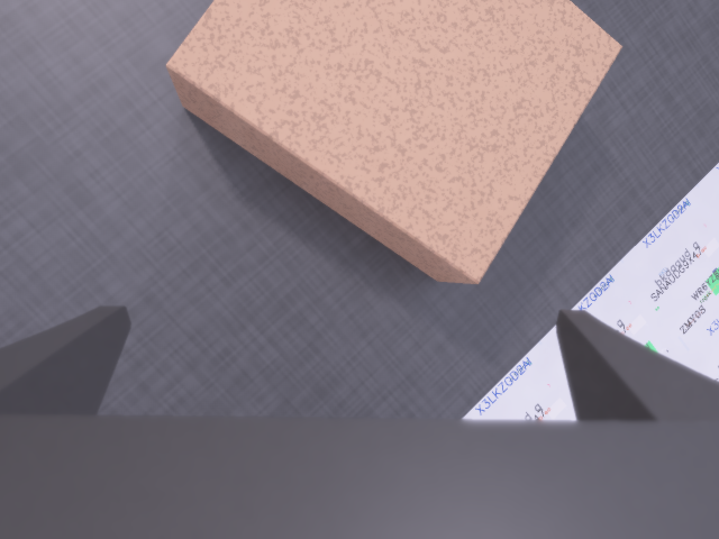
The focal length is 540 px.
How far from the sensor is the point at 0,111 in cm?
20.5

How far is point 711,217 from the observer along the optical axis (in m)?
0.984

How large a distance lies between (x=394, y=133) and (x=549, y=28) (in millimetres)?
73

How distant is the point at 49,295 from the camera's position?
20.8 centimetres

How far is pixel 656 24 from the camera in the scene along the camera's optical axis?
0.853 feet

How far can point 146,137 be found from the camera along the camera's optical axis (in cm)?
21.4

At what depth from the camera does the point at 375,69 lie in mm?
185

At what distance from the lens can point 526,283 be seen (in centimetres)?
24.6

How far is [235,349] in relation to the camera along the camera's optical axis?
221mm

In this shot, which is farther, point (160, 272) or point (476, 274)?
point (160, 272)

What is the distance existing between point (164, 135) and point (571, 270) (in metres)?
0.188

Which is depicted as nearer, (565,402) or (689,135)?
(689,135)

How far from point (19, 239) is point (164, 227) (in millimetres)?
50

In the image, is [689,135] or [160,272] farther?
[689,135]

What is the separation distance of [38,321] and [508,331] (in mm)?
192

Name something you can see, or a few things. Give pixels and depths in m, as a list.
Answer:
- box [401, 108]: 0.187 m

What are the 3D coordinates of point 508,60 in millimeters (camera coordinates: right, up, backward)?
(54, 77, -195)

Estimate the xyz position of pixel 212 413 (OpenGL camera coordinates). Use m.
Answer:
(-0.059, -0.058, -0.219)
